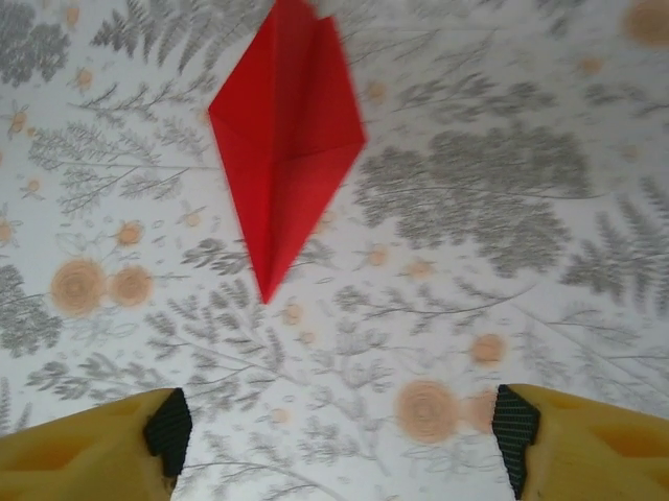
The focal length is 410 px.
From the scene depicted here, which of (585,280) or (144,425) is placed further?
(585,280)

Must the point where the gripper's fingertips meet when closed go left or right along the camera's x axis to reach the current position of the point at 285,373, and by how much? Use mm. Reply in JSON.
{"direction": "left", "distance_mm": 36}

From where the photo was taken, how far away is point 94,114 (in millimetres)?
313

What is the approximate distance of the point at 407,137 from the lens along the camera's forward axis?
0.935ft

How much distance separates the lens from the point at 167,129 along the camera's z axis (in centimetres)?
30.5

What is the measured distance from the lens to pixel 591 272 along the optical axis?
261mm

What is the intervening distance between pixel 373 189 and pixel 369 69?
0.090 m

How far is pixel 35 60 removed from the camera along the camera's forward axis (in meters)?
0.325

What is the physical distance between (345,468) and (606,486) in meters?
0.228

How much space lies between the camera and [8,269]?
304 millimetres

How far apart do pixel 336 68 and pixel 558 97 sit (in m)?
0.157

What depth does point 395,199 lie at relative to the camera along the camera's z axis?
280 mm

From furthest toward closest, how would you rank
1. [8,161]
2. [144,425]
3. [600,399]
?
[8,161] > [600,399] > [144,425]

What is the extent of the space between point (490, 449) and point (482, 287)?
10.1 centimetres

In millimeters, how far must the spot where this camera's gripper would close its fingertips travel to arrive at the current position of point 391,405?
185

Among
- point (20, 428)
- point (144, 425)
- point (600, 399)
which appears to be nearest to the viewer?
point (144, 425)

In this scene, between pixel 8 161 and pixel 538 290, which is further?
pixel 8 161

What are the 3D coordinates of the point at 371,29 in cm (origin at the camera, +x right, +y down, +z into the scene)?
(2.5, -16.2, 29.8)

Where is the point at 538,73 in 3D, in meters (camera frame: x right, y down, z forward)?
(0.140, -0.123, 0.281)

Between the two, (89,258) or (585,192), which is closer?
(585,192)

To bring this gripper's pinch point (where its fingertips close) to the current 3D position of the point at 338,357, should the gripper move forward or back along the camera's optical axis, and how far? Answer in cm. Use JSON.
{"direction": "forward", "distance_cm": 17.8}

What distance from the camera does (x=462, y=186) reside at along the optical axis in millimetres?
277

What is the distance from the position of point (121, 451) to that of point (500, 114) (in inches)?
11.36

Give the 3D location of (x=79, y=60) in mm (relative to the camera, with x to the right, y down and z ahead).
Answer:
(-205, -151, 320)

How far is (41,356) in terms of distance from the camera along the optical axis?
292 millimetres

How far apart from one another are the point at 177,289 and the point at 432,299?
0.581 ft

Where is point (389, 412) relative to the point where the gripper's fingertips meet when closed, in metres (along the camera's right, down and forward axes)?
(0.032, 0.070, 0.170)
